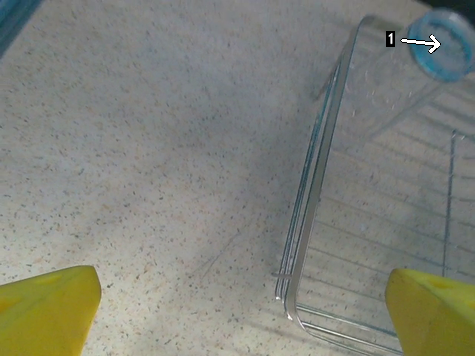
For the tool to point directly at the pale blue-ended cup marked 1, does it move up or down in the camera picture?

Up.

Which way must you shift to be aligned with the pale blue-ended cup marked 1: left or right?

Right.

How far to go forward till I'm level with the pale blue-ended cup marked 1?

188 mm.

